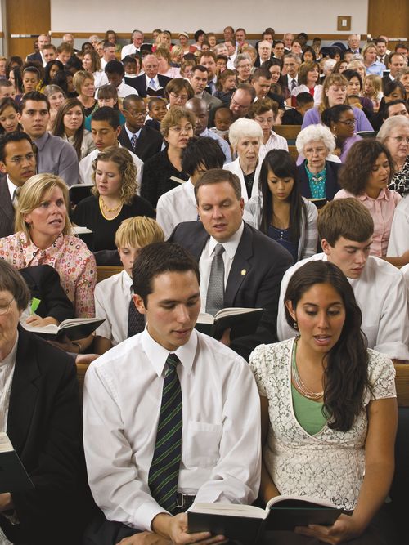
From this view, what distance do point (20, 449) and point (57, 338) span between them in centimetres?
69

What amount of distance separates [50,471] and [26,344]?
390 millimetres

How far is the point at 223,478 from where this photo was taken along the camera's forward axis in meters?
2.31

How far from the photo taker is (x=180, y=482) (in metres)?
2.36

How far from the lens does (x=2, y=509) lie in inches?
88.5

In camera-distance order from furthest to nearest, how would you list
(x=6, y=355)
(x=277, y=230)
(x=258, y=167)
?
(x=258, y=167) → (x=277, y=230) → (x=6, y=355)

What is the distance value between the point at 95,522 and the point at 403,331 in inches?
57.3

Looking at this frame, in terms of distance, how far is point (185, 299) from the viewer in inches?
92.3

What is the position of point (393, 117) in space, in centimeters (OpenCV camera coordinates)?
(131, -108, 535)

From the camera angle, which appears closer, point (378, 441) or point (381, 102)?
point (378, 441)

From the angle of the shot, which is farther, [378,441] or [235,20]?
[235,20]

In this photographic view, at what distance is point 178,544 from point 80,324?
0.93 meters

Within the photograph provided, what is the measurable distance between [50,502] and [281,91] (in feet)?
27.6

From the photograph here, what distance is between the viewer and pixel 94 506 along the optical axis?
103 inches

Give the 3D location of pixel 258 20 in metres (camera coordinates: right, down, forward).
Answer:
(1.20, -5.58, 16.95)

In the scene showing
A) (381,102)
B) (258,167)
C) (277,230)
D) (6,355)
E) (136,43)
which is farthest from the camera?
(136,43)

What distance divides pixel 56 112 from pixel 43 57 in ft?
21.2

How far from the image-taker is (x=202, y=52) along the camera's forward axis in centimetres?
1130

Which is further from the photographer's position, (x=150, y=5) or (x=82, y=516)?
(x=150, y=5)

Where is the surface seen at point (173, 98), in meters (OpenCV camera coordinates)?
(-0.32, -1.76, 7.73)

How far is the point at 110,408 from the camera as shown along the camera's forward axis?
236 centimetres

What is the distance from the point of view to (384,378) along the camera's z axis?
2.40 m

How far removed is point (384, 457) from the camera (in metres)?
2.37
